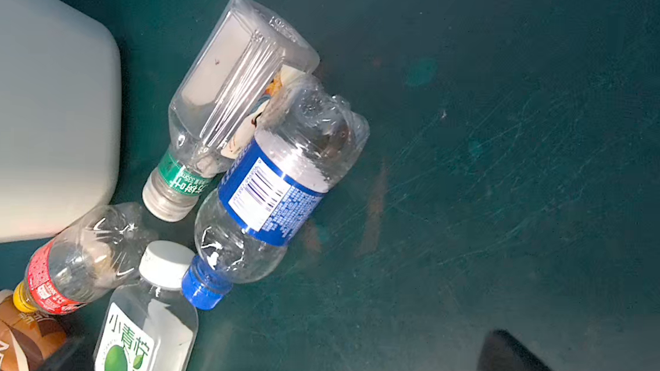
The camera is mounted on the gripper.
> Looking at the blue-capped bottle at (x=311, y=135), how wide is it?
2.0 inches.
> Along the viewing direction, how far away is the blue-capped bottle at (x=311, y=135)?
8.2 inches.
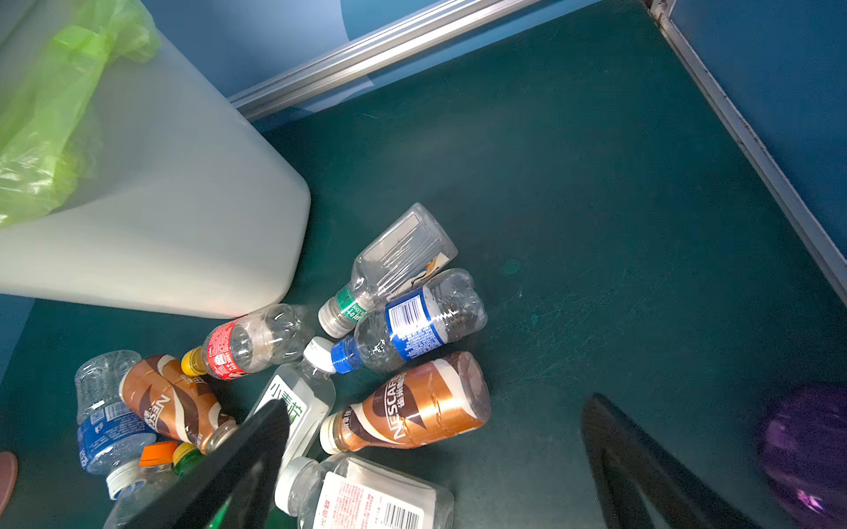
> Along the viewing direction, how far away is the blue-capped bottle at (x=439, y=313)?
10.4 inches.
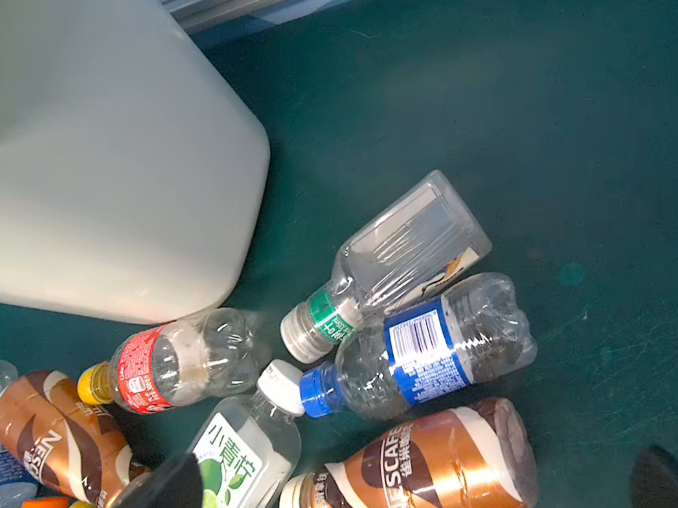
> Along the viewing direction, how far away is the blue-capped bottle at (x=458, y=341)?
10.2 inches.
